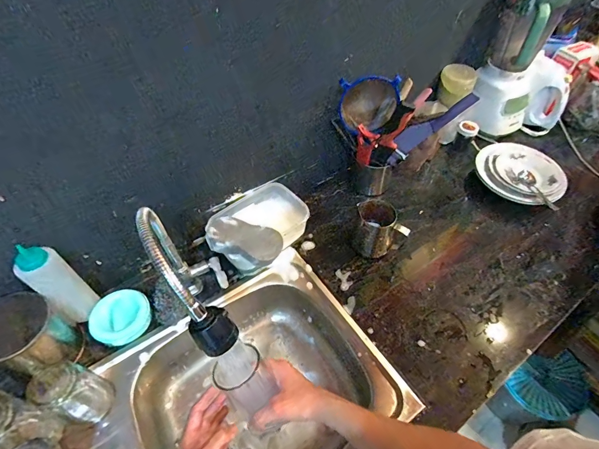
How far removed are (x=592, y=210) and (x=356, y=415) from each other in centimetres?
79.8

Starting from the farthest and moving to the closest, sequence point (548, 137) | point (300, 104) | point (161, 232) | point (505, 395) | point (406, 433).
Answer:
point (505, 395), point (548, 137), point (300, 104), point (161, 232), point (406, 433)

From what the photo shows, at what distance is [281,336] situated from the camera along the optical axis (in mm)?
780

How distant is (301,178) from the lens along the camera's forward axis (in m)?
0.859

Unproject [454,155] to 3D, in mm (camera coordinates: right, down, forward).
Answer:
(461, -204, 991)

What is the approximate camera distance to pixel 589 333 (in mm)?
1096

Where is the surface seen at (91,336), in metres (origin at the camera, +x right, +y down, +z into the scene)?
(-0.375, 0.203, 0.654)

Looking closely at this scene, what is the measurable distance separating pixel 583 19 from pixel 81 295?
63.95 inches

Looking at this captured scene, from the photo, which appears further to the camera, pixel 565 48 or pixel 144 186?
pixel 565 48

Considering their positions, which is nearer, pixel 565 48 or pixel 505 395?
pixel 565 48

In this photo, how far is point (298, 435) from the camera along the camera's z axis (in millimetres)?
644

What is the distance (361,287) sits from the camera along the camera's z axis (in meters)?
0.710

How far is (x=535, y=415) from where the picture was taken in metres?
1.124

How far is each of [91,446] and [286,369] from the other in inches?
13.21

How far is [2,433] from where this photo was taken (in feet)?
1.638

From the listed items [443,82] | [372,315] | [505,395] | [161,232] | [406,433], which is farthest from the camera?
[505,395]

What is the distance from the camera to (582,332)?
1108 millimetres

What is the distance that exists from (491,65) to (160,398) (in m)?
1.122

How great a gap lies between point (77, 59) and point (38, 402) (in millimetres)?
545

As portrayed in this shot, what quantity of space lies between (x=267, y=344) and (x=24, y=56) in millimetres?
682

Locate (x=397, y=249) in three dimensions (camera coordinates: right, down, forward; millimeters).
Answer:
(229, 59, 789)

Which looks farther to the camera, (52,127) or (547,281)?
(547,281)

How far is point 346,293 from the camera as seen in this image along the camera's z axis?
2.316ft
